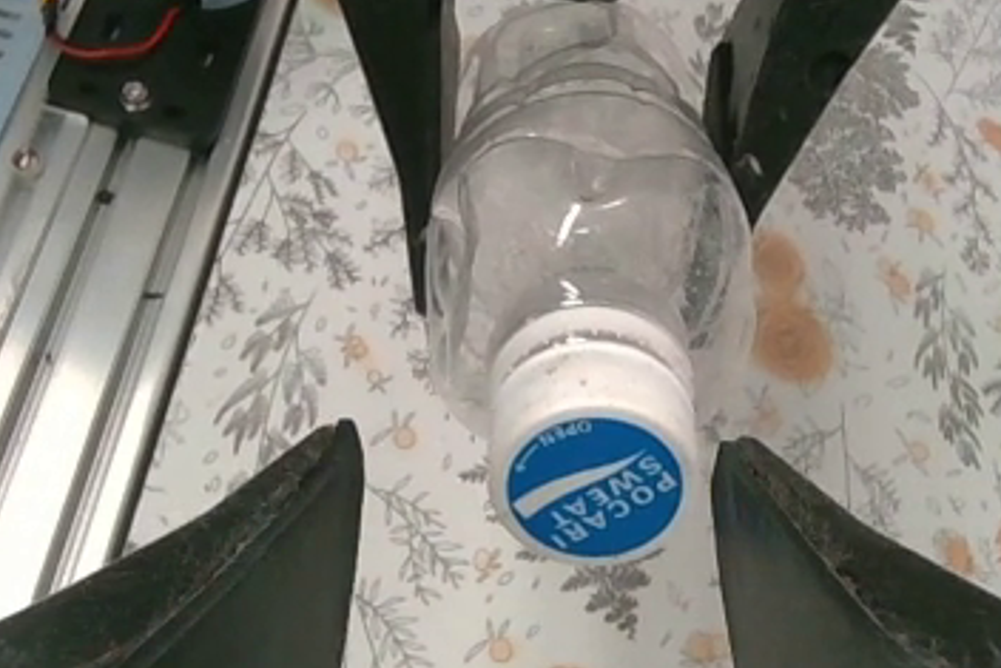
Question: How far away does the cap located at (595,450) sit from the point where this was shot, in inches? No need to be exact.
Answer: ~6 in

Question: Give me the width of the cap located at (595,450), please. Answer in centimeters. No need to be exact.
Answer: ~3 cm

